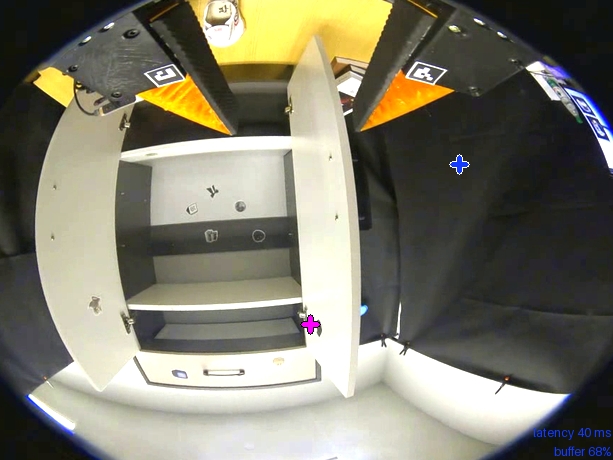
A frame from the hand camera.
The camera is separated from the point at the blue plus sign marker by 72.6 cm.
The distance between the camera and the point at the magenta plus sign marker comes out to 47.3 cm.
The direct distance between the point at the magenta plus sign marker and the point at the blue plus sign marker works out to 84.4 cm.
